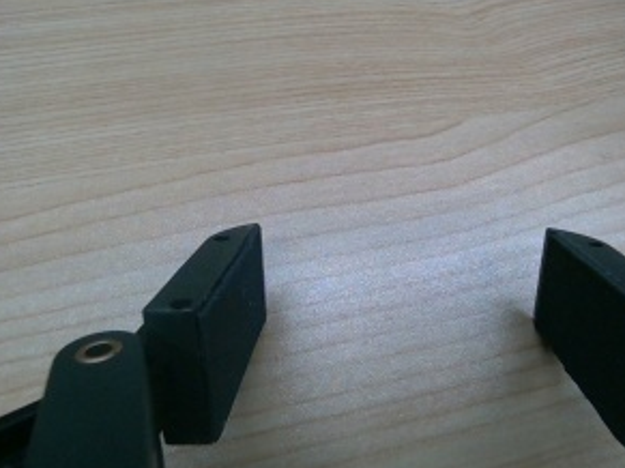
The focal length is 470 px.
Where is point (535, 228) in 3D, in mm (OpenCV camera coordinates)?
(59, -1, 117)

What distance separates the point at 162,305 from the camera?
68mm

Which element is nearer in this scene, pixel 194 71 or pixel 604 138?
pixel 604 138

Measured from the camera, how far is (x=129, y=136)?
0.466ft

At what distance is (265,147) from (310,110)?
19mm

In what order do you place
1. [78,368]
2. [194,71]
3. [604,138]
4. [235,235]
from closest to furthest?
[78,368]
[235,235]
[604,138]
[194,71]

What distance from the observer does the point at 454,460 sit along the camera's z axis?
9.3cm

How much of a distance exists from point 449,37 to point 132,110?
0.105 m

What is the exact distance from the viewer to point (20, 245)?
0.127 metres

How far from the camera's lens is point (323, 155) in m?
0.134

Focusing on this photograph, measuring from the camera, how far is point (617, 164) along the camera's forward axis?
0.125 m

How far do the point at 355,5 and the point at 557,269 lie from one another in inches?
4.86

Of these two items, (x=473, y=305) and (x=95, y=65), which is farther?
(x=95, y=65)

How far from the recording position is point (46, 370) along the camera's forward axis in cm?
11.0

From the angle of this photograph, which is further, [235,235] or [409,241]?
[409,241]

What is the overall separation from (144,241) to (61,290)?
2.2 cm

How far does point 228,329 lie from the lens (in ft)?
0.248

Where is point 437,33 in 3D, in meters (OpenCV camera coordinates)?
(0.043, -0.069, 0.155)

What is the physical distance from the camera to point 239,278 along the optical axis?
0.080 metres

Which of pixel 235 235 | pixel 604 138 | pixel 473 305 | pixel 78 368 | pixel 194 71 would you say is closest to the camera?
pixel 78 368

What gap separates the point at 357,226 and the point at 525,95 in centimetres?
7.0

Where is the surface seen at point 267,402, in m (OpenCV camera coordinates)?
(-0.010, 0.037, 0.103)

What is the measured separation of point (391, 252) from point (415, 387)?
0.034 metres
